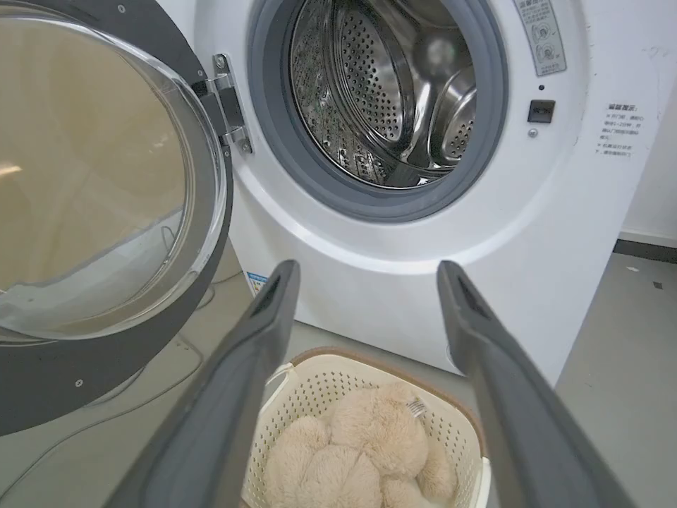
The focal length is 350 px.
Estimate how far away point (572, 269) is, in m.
0.40
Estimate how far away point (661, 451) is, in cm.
50.7
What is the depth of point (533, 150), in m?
0.36
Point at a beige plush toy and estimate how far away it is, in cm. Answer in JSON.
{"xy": [352, 457], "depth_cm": 43.5}
